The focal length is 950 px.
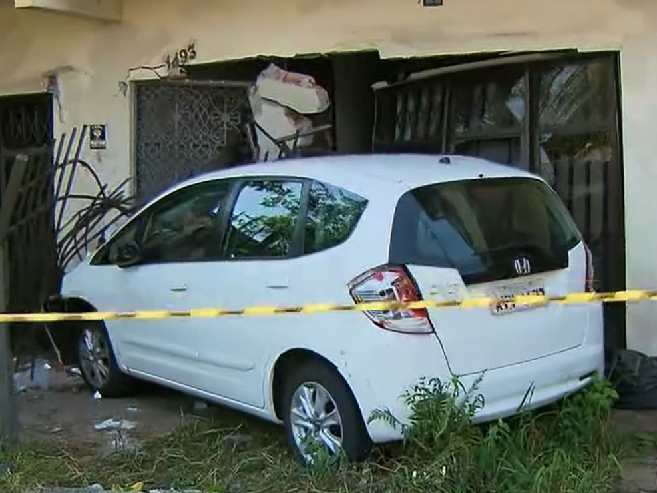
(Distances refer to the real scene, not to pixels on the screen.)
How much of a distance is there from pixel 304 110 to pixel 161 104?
137cm

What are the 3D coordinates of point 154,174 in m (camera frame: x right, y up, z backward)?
(-1.61, 0.66, -8.85)

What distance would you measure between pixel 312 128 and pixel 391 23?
1387 mm

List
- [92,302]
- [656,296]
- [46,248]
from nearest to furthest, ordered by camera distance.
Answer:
[656,296]
[92,302]
[46,248]

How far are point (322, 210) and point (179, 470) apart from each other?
64.4 inches

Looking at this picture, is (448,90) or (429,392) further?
(448,90)

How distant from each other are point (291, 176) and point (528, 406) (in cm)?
188

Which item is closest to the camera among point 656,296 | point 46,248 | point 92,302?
point 656,296

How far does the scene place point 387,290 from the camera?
4780 millimetres

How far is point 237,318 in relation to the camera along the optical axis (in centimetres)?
557

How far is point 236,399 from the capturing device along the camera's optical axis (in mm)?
5649

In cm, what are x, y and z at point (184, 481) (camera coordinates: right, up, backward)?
(-77, -125, -508)

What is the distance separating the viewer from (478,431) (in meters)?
4.86

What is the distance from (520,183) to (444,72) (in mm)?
3240

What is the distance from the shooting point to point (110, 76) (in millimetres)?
8817

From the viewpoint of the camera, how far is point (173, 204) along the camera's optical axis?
641cm

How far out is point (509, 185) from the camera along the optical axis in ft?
17.6

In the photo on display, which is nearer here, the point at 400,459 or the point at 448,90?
the point at 400,459

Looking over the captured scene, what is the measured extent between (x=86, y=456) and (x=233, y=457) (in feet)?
3.03

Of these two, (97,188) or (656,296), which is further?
(97,188)

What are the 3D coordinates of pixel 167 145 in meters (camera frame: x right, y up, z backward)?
(-1.50, 0.94, -8.85)

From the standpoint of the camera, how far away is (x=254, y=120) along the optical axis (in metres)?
8.65

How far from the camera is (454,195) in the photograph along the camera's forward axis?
16.8 feet
